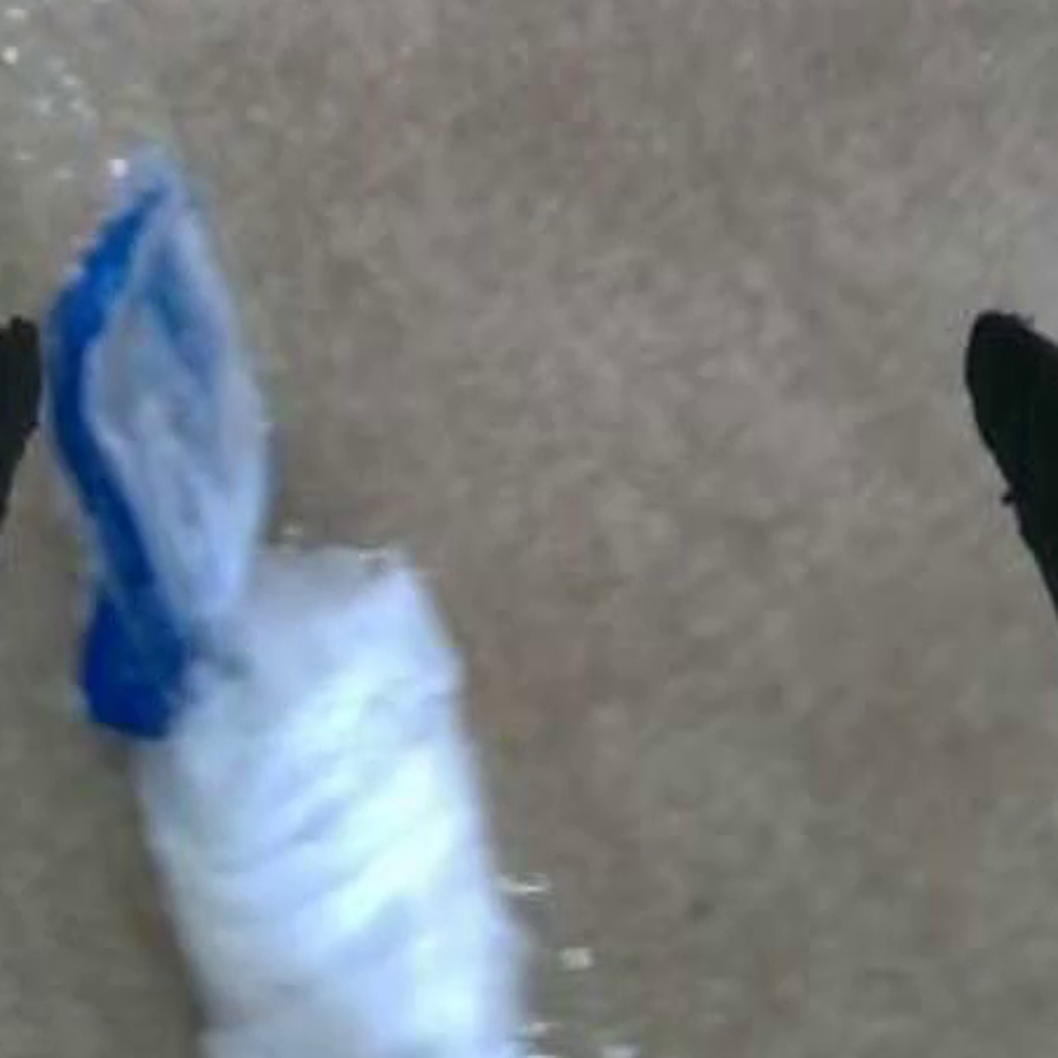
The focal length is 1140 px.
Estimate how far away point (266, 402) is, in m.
0.269
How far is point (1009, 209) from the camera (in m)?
0.352
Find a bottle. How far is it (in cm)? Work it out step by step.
Pixel: (275, 721)
Edges: (86, 707), (433, 597)
Span in pixels = √((433 − 86)² + (707 − 597)²) = 364 px
Physical span ≈ 6.6 cm
Distance from the camera = focal length × physical span / span in pixels = 1140 × 6.6 / 364 = 20.7 cm
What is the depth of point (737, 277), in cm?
31.8
